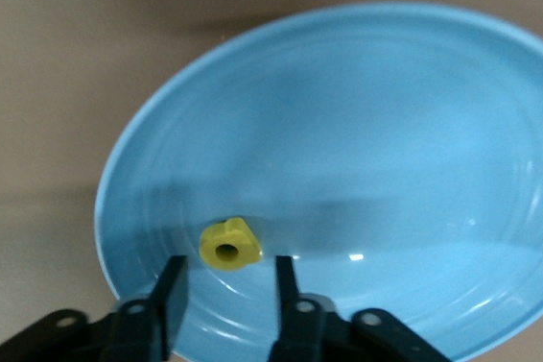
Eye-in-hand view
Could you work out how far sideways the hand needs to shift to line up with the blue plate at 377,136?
Just about 5.8 cm to the right.
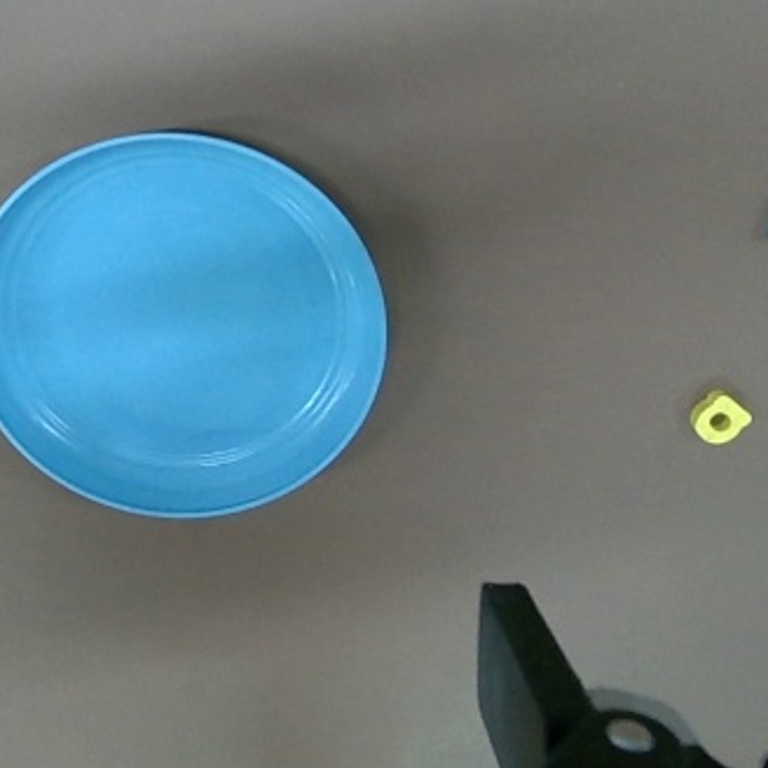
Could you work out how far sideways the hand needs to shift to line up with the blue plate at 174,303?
Just about 3.7 cm to the left.
